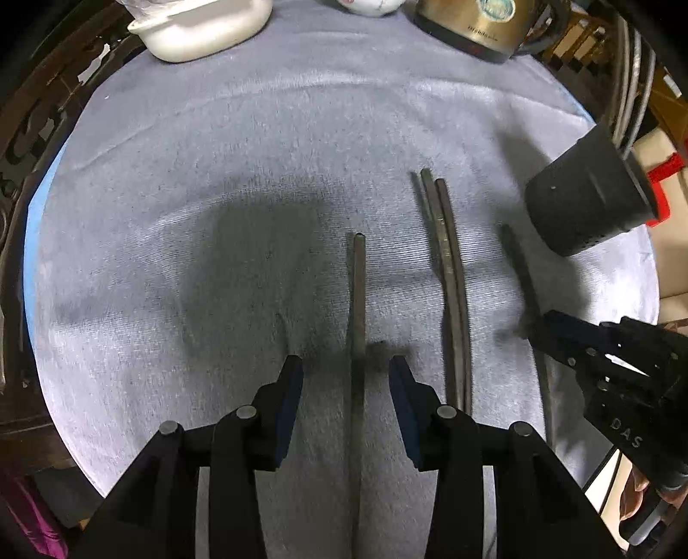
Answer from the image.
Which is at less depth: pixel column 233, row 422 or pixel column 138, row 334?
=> pixel column 233, row 422
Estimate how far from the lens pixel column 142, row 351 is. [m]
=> 0.121
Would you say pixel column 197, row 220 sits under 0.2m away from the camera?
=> yes
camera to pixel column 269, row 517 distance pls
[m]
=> 0.112
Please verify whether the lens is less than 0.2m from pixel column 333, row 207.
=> yes
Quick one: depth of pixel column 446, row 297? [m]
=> 0.143
